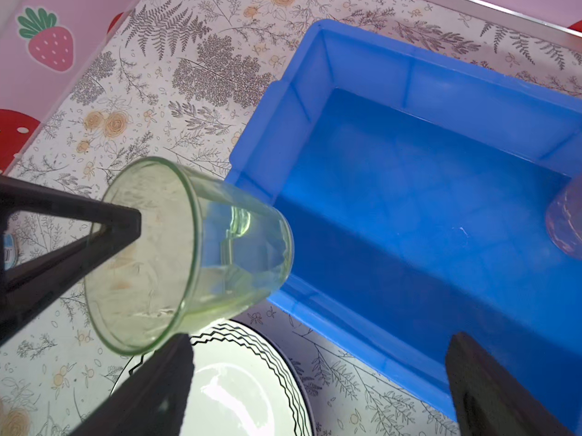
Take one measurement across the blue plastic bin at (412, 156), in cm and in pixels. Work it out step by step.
Real size ≈ 24.0 cm
Opposite edges: (446, 414), (549, 90)
Size in pixels = sqrt((549 - 446)^2 + (414 - 90)^2) = 340 px
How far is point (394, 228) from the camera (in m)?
0.333
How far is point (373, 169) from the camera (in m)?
0.357
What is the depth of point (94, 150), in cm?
44.4
